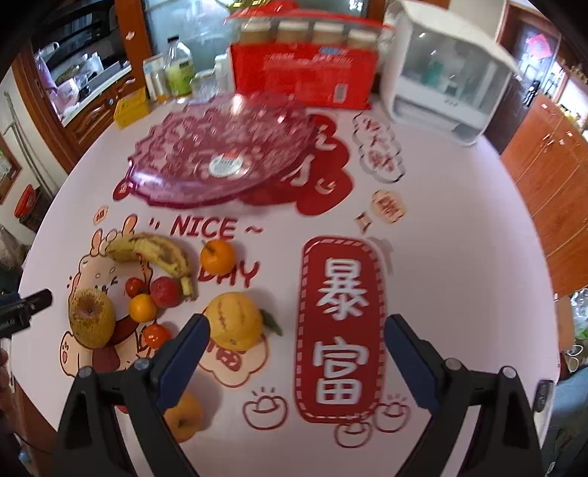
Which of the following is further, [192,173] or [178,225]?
[192,173]

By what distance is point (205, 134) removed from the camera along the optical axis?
348mm

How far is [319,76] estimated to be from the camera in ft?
1.159

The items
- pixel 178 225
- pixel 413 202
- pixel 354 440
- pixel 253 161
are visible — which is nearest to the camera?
pixel 354 440

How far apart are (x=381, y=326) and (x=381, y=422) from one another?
105mm

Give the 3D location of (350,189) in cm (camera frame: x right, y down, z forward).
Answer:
(7.8, -6.9, 30.6)

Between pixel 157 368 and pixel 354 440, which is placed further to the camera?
pixel 354 440

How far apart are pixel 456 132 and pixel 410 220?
1.064 feet

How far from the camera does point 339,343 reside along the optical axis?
205 millimetres

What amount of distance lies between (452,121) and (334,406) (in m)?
0.552

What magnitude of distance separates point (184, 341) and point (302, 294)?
0.160 meters

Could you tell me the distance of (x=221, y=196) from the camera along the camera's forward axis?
20.6cm

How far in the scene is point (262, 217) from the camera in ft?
0.914

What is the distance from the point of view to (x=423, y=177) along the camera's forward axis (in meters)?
0.328

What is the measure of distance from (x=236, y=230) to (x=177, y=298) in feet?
0.351

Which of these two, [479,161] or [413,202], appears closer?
[413,202]

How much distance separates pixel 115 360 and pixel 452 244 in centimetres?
46.6

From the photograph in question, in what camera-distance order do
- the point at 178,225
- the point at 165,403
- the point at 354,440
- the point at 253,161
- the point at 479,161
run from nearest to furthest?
the point at 165,403, the point at 354,440, the point at 178,225, the point at 253,161, the point at 479,161

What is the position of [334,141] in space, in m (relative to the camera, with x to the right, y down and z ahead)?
(0.068, -0.166, 0.362)

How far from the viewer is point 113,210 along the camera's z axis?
28.8 cm

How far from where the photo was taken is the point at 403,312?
8.68 inches

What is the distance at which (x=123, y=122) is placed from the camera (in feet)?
1.371

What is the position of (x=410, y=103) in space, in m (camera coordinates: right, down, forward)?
(0.233, -0.278, 0.359)
